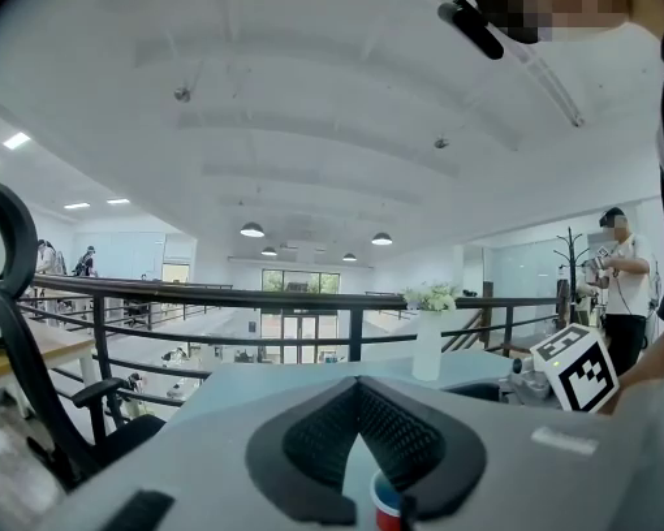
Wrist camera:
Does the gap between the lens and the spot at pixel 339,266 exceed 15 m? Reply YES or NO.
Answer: NO
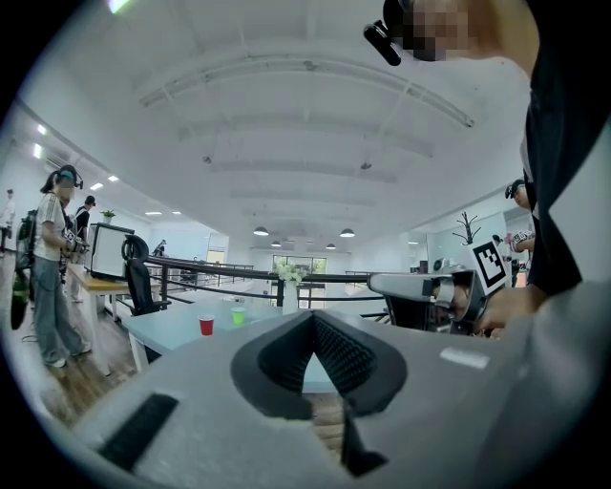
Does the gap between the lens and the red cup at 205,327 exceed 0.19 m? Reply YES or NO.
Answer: YES
